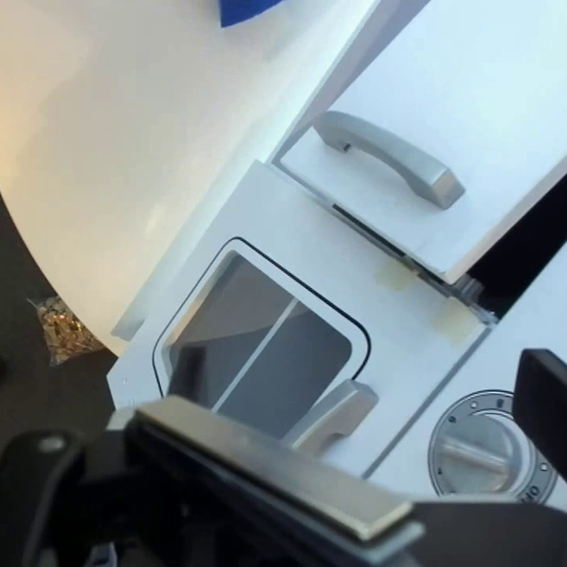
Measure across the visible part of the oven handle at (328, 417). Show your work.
True span ~ 2.4 cm
Opposite edges: (316, 405), (347, 435)
Span in pixels = sqrt((347 - 316)**2 + (435 - 405)**2) = 43 px
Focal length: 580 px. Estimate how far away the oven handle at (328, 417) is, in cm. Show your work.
Depth = focal length * true span / span in pixels = 580 * 2.4 / 43 = 32.4 cm
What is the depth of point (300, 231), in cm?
41.8
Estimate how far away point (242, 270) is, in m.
0.478
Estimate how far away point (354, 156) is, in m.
0.338
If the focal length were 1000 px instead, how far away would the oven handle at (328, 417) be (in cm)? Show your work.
Depth = focal length * true span / span in pixels = 1000 * 2.4 / 43 = 55.8 cm
